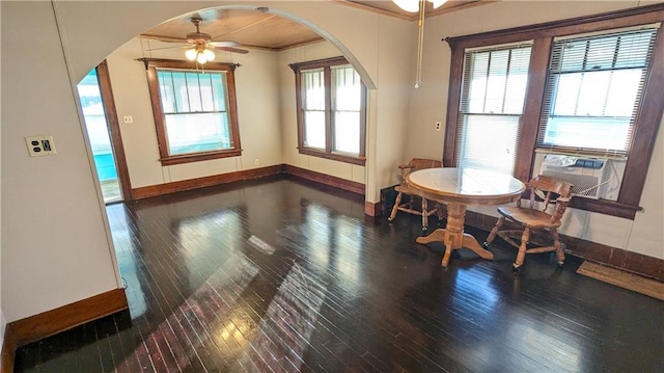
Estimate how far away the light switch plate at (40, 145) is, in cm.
182.9
